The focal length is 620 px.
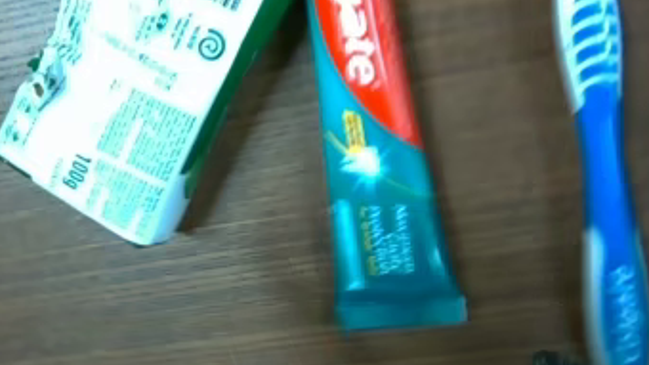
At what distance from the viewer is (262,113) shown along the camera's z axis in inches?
7.17

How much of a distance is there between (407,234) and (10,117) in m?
0.114

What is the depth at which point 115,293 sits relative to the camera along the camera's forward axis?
0.636 feet

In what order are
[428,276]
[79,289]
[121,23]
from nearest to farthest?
1. [121,23]
2. [428,276]
3. [79,289]

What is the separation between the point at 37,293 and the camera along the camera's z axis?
0.196 metres

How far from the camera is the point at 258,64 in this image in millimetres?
180

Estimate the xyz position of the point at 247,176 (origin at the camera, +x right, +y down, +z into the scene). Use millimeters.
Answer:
(-23, -2, 185)

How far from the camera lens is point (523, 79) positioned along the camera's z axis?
0.175 m

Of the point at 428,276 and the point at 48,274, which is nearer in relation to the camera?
the point at 428,276

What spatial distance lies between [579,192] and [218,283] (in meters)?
0.105

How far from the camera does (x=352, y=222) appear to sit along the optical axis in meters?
0.172

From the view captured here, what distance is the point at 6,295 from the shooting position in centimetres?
19.7

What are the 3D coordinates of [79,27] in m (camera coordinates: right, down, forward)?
(-0.064, -0.041, 0.154)

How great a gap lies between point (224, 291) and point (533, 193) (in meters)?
0.093

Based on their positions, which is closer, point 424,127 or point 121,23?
point 121,23

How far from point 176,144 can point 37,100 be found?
0.041 meters

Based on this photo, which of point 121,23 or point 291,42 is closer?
point 121,23

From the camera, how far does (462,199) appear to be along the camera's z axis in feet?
0.593

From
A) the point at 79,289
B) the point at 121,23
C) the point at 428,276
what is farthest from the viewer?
the point at 79,289

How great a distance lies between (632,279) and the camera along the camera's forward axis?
0.557ft

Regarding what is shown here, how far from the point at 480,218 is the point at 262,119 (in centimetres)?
6.7

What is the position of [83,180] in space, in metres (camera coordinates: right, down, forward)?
(-0.065, 0.000, 0.160)

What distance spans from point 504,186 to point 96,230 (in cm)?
12.3
